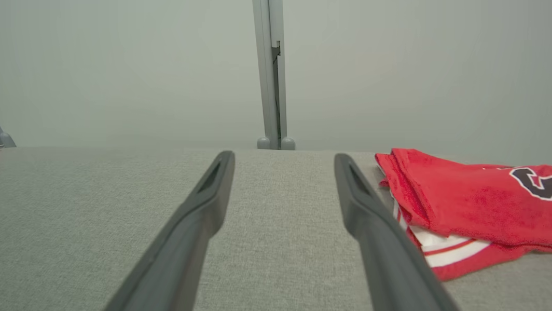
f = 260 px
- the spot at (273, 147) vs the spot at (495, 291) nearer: spot at (495, 291)
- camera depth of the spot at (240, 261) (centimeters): 23.4
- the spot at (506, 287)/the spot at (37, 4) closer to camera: spot at (506, 287)
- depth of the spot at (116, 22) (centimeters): 62.5
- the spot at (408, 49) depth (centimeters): 54.1
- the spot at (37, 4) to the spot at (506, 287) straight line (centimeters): 105.4
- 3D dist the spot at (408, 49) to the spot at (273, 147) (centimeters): 42.2
